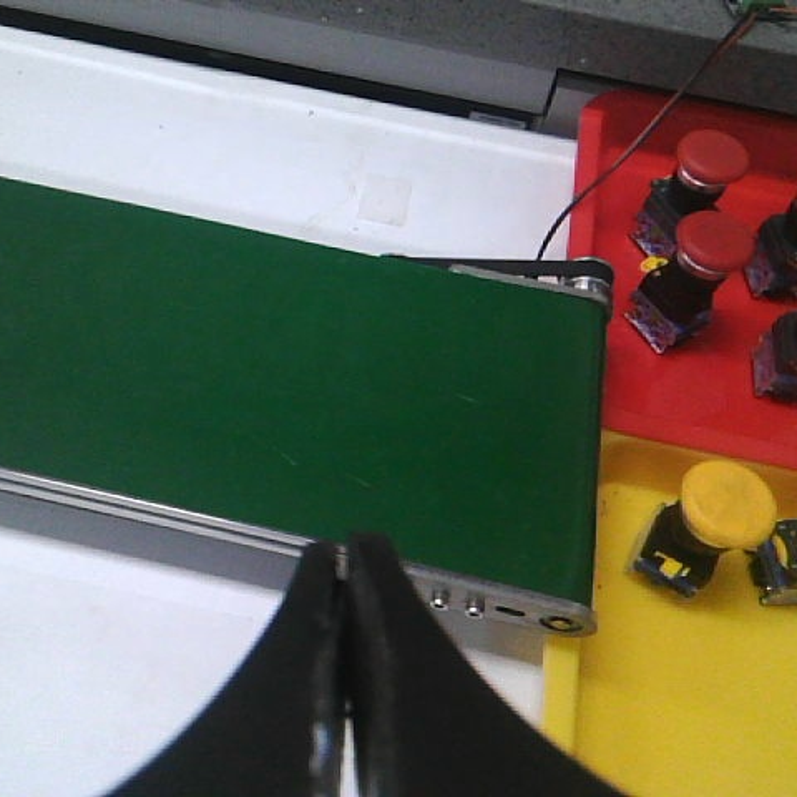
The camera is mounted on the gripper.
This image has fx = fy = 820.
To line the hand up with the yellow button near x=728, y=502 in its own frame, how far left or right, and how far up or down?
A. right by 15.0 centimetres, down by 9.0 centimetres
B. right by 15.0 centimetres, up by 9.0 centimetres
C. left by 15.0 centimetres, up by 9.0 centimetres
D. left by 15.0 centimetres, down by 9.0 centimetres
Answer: A
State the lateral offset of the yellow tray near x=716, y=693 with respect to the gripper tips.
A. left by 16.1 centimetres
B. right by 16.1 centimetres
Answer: B
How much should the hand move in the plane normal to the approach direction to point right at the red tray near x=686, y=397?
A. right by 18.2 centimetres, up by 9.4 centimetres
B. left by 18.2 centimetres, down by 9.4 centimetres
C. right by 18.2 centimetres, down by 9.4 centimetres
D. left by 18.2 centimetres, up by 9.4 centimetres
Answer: C
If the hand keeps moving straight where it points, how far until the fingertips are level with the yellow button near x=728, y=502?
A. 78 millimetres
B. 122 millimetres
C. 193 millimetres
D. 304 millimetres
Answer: C
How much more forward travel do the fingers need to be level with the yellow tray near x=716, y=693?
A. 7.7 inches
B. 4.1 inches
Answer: A
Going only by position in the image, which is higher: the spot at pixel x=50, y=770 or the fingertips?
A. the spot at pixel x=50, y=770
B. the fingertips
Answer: B
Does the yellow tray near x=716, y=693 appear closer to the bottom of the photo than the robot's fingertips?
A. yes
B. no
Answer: A
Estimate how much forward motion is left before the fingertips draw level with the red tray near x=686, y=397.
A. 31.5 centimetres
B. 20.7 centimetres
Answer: A
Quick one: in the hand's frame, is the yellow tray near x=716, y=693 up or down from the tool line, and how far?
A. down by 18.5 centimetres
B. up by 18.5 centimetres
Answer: A
